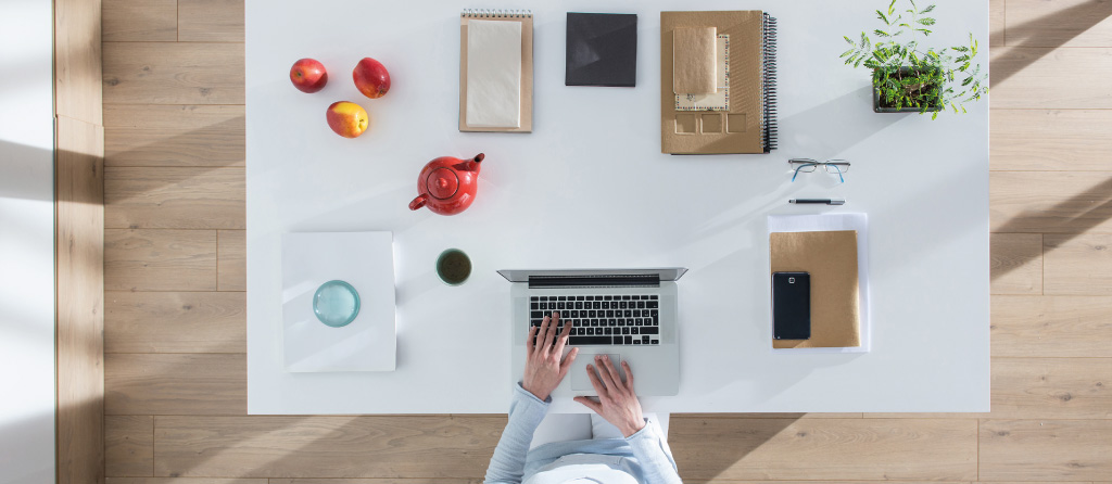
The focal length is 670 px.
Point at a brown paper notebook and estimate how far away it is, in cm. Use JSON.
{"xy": [730, 80], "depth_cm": 132.9}
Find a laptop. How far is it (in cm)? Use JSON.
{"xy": [603, 323], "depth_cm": 132.1}
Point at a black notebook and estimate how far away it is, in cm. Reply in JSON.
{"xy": [602, 49], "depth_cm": 134.3}
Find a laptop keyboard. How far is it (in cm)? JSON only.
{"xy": [603, 318], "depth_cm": 132.0}
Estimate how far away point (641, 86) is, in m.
1.349
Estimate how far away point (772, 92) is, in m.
1.346
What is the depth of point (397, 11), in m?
1.351
